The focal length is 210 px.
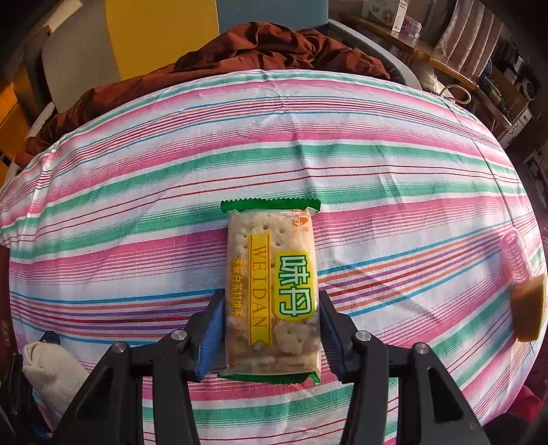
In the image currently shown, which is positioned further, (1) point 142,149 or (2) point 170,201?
(1) point 142,149

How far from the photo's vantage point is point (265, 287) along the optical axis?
0.343 ft

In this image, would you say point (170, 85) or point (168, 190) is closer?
point (168, 190)

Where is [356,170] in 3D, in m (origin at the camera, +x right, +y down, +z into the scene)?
(0.077, -0.061, 0.169)

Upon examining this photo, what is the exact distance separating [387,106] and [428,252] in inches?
8.01

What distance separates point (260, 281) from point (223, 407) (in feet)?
0.309

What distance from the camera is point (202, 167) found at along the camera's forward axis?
168mm

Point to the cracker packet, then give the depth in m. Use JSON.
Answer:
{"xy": [272, 291], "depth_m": 0.103}

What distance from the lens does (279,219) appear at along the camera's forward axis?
0.397ft

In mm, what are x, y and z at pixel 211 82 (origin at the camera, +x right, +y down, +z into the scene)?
(-79, -212, 218)

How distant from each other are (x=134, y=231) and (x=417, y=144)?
0.311 metres

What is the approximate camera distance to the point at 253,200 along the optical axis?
128mm

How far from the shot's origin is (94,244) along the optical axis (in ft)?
0.468

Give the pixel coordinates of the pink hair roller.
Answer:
(515, 255)

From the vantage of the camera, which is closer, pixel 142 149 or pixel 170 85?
pixel 142 149

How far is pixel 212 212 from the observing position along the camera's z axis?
15.3 centimetres

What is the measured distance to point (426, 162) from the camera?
0.585ft

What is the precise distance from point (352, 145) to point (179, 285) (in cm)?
19.4

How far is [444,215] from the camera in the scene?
15.6 centimetres
